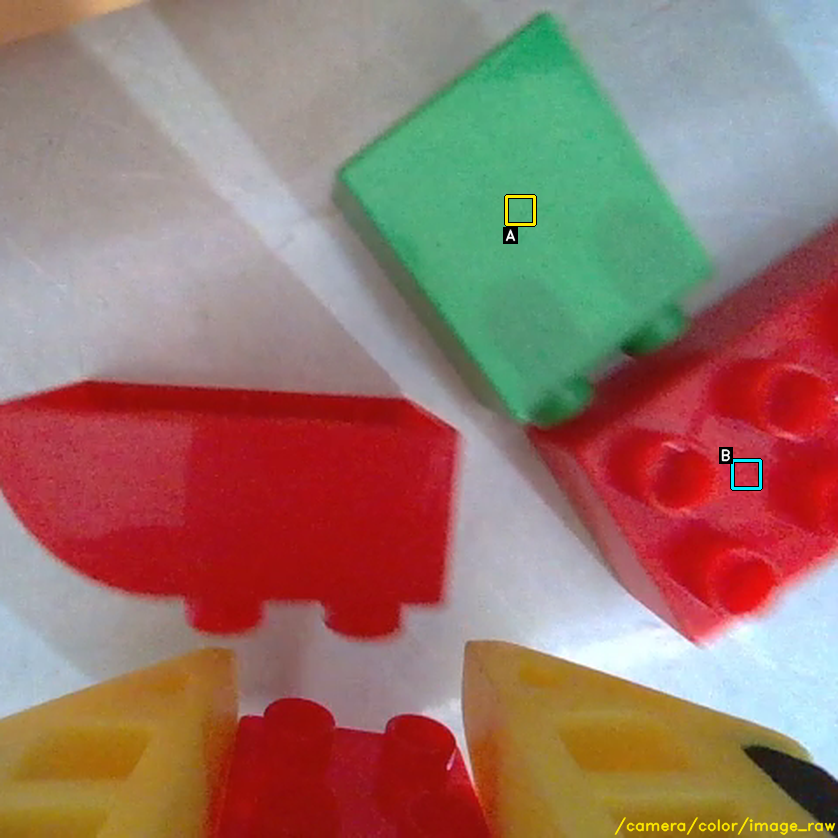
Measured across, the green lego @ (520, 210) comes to 3.2 centimeters.
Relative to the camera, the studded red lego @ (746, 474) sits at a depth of 8.4 centimeters.
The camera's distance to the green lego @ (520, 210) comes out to 8.2 centimeters.
